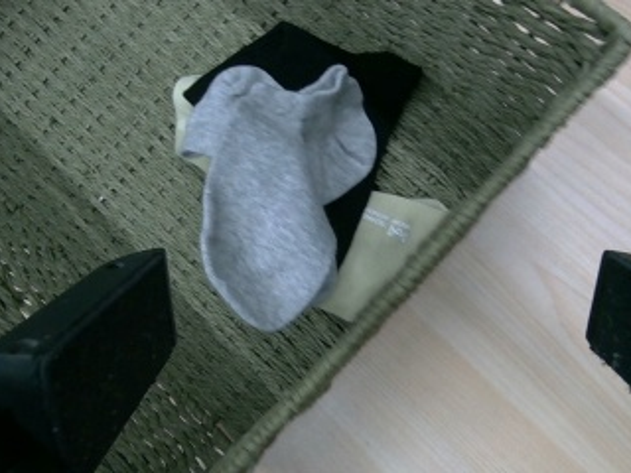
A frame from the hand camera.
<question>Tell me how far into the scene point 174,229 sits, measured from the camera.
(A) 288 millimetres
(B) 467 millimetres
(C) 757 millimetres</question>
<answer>(A)</answer>
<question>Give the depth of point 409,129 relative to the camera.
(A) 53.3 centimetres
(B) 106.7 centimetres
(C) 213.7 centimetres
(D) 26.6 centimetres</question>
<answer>(D)</answer>
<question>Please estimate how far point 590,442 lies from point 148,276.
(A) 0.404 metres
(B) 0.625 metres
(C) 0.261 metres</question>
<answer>(C)</answer>
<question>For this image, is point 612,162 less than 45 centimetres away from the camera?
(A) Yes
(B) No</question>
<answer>(A)</answer>
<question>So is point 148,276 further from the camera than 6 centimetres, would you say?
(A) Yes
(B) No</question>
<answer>(A)</answer>
